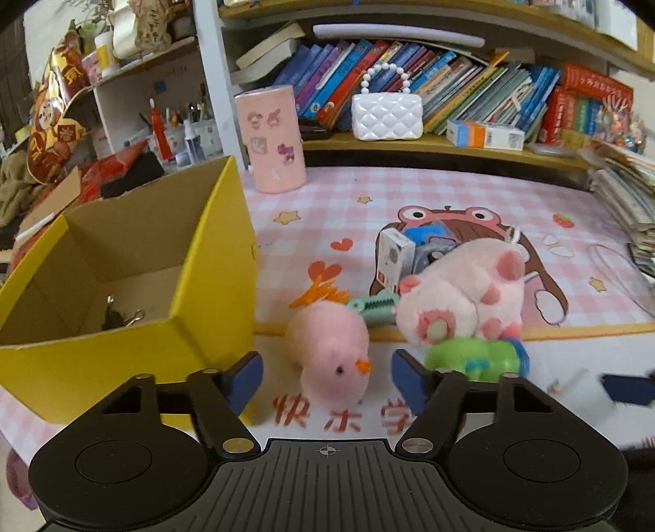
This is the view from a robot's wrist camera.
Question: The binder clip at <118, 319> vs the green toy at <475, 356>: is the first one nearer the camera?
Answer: Nope

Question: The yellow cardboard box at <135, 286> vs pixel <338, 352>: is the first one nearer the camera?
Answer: Nope

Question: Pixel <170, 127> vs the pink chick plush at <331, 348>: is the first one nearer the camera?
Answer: Nope

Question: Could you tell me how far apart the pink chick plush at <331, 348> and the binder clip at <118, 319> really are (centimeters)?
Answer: Roughly 24.2 centimeters.

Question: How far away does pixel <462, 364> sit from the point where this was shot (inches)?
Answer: About 6.5 inches from the camera.

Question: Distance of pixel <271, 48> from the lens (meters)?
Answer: About 0.426 meters from the camera.

